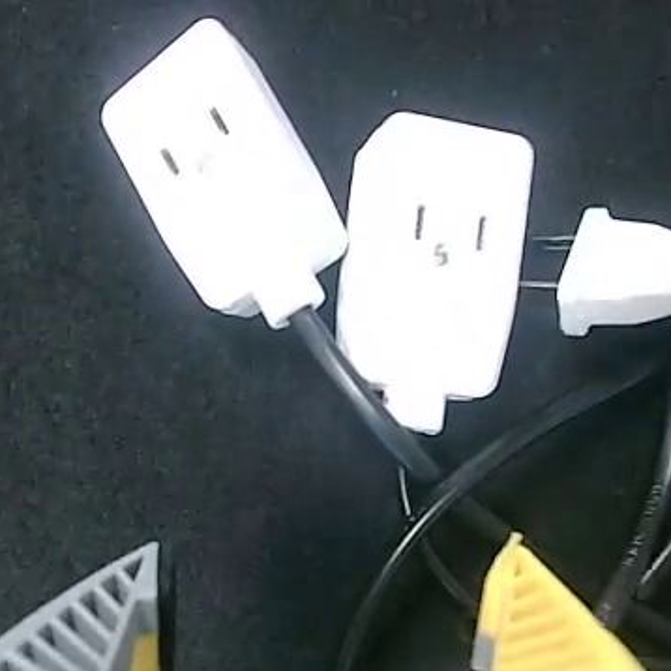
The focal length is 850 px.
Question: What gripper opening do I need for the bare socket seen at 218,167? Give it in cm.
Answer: 3.1 centimetres wide.

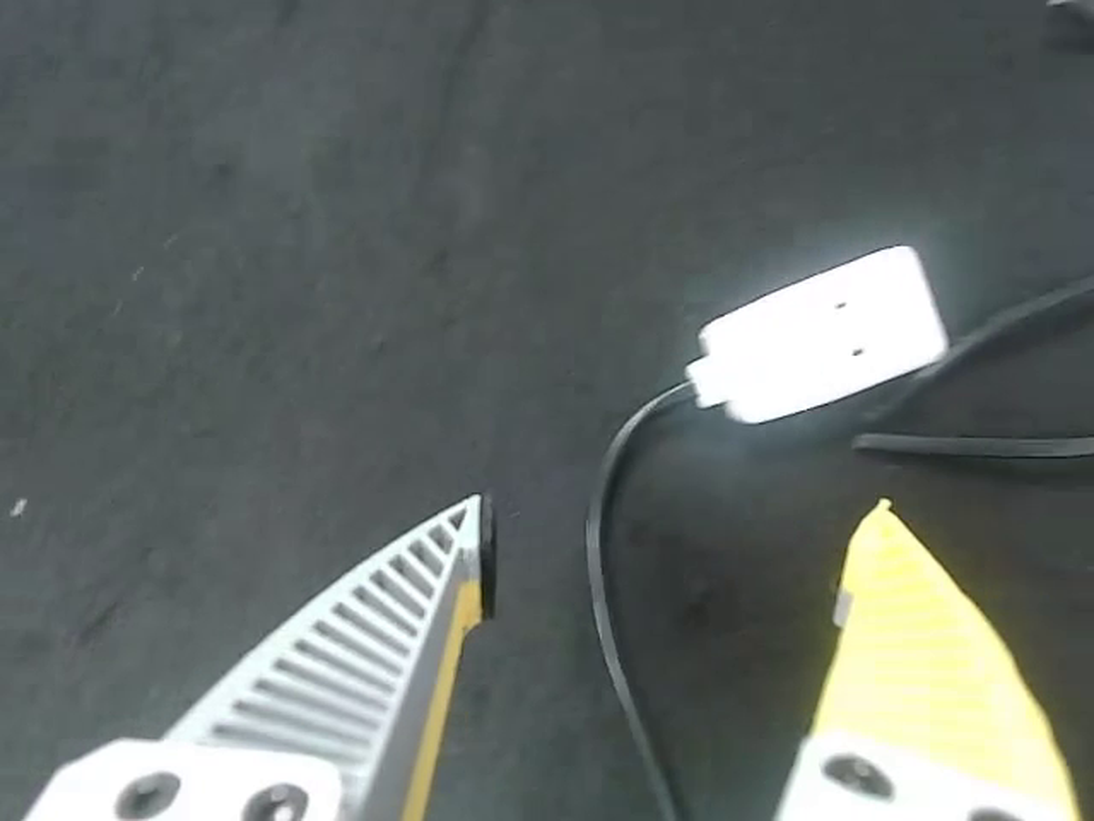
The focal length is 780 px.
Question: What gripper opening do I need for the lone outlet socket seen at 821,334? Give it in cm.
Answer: 2.9 centimetres wide.

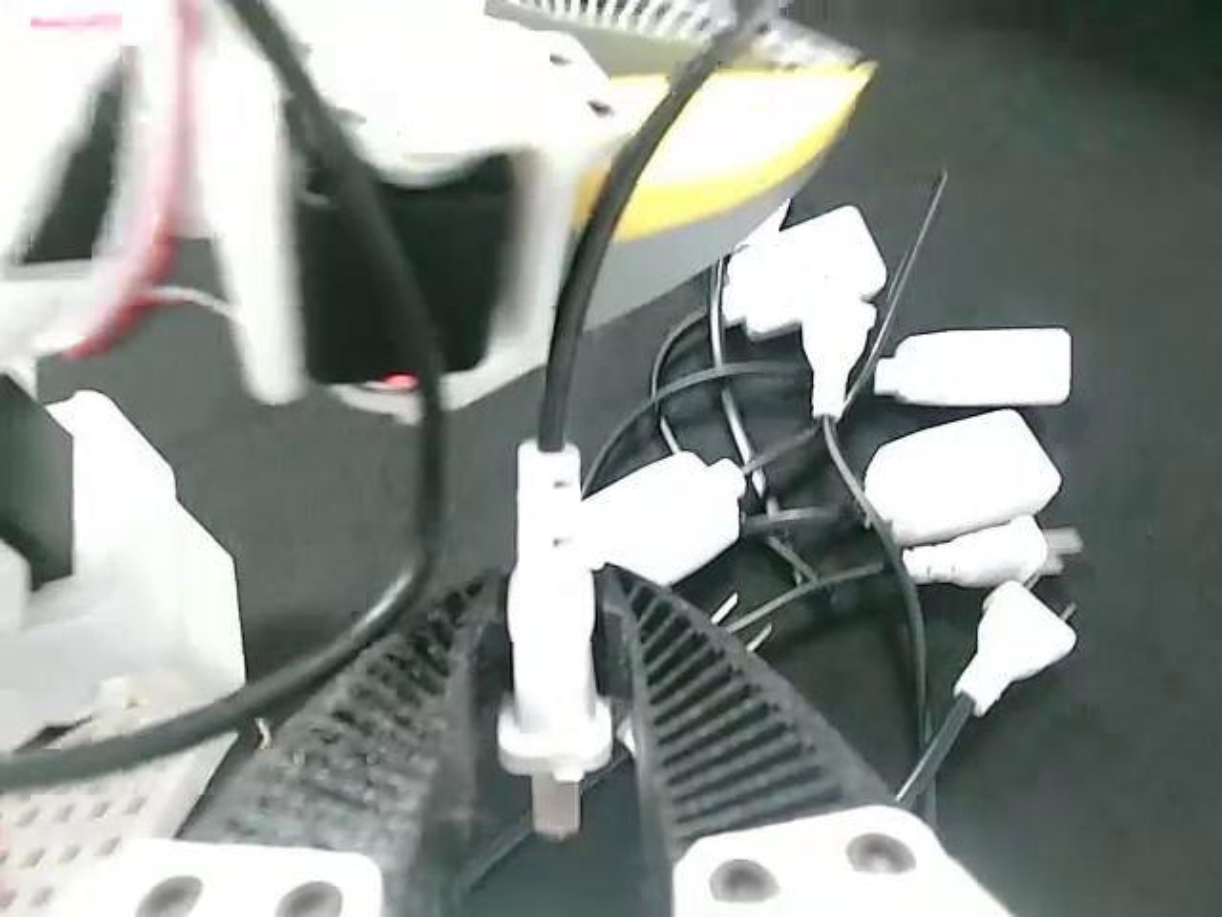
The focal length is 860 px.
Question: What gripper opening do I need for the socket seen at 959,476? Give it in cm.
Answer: 3.4 centimetres wide.

